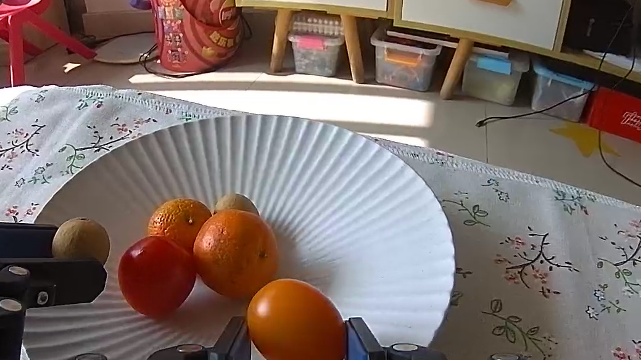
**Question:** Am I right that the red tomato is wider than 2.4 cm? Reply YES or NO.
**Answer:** YES

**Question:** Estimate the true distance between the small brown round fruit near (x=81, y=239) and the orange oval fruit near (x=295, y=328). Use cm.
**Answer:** ~10 cm

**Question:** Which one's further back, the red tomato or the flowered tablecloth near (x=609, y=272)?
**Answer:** the flowered tablecloth

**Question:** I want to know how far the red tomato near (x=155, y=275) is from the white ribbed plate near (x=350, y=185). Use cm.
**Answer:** ~12 cm

